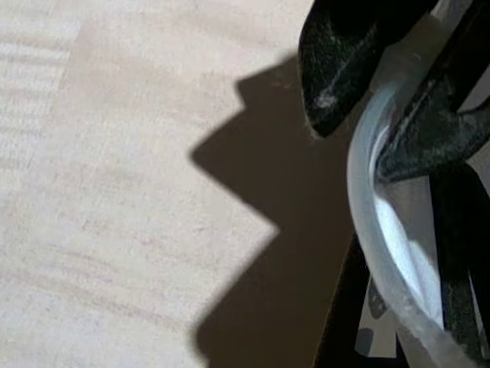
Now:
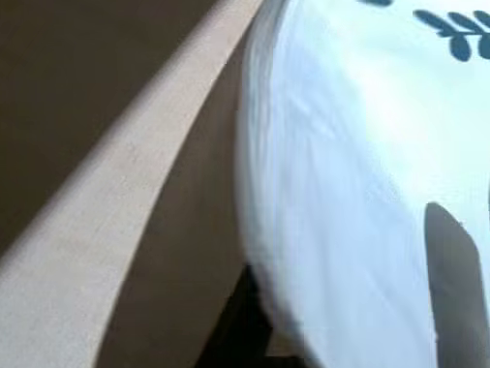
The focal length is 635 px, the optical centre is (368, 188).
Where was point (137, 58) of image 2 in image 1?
out of view
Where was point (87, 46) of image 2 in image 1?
out of view
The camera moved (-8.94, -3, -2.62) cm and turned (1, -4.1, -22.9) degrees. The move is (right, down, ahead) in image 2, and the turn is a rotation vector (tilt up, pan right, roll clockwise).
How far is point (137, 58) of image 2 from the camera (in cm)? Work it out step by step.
In image 1: out of view, so can't triangulate
Depth ≈ 18.0 cm
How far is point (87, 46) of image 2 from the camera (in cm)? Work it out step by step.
In image 1: out of view, so can't triangulate
Depth ≈ 17.5 cm
